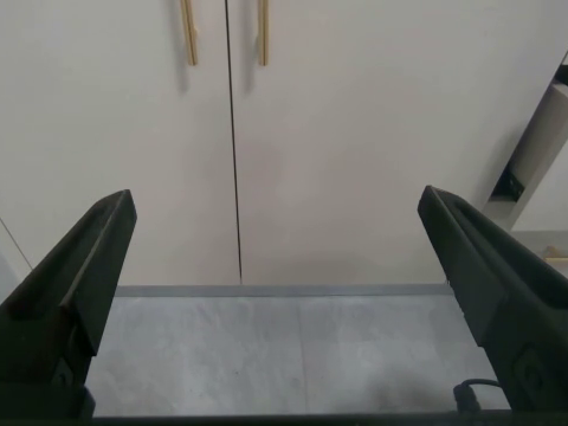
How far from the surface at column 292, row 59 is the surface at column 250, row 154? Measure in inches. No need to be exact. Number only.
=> 6
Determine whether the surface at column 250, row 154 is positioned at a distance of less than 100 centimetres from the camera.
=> yes
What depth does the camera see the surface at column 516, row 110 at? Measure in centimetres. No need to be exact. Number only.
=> 56
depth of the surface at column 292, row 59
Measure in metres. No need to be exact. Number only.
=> 0.49
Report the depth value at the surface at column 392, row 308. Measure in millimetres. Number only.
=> 907
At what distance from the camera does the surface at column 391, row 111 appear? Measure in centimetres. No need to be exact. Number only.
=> 55
